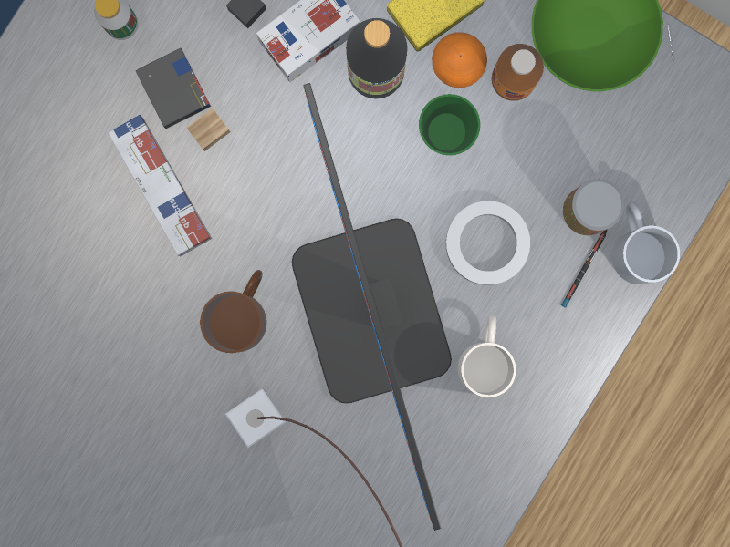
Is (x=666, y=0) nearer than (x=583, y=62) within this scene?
No

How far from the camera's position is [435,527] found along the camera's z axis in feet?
6.343

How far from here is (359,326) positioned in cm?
237.9

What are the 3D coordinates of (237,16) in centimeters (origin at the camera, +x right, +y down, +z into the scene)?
(-16.9, -34.0, 237.4)

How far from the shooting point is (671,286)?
3306mm

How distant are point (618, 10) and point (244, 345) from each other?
2.204 ft

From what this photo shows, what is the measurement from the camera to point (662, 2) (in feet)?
10.903

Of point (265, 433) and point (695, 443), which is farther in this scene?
point (695, 443)

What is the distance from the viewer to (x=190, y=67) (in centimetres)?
237.3

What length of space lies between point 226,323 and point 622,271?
1.730ft

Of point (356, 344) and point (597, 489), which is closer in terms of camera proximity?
point (356, 344)

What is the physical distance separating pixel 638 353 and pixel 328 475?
42.51 inches

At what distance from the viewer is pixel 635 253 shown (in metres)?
2.387

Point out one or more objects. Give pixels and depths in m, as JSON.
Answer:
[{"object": "mug", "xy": [487, 366], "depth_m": 2.383}, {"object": "block", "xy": [208, 129], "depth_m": 2.367}]

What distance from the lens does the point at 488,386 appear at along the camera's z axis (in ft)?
7.814

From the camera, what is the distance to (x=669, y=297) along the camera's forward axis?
330.5 centimetres

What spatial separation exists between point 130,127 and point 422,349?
0.484m

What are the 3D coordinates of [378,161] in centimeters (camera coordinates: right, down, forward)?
(1.8, -15.0, 239.6)
